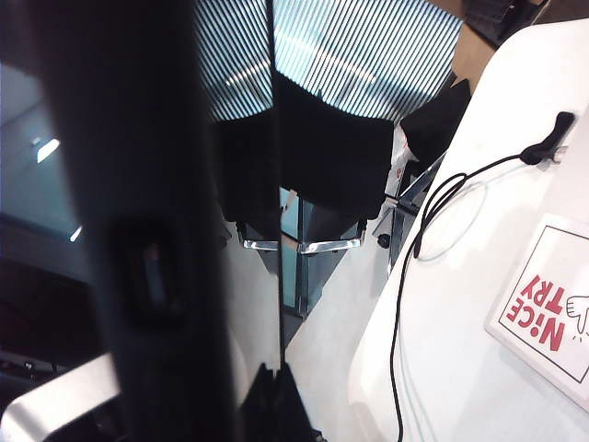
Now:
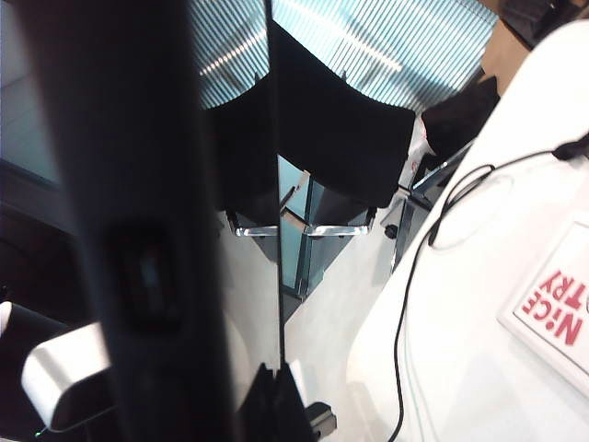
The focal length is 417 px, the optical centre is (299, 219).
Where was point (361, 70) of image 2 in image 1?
[336, 85]
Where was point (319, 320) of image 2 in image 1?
[322, 337]
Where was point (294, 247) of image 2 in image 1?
[289, 265]
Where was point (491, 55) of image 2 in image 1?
[461, 58]
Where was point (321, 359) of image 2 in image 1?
[328, 377]
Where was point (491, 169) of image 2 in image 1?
[464, 178]
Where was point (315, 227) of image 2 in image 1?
[307, 245]
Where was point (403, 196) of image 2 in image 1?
[391, 205]
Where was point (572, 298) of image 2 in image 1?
[553, 303]
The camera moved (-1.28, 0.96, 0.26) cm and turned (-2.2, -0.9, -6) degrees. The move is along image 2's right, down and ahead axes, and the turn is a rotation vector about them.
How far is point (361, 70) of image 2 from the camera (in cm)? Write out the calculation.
Same point in image 1: (336, 85)
Lens distortion: small
Without the rotation = (336, 85) rotated by (2.2, 0.9, 6) degrees = (358, 72)
Shift in x = 358 − 361 = -3 px, too small to triangulate
Depth by eye ≈ 210.7 cm
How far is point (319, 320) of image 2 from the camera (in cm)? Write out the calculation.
Same point in image 1: (322, 337)
Lens distortion: small
Without the rotation = (322, 337) rotated by (2.2, 0.9, 6) degrees = (317, 322)
Shift in x = 317 − 319 = -2 px, too small to triangulate
Depth by eye ≈ 232.8 cm
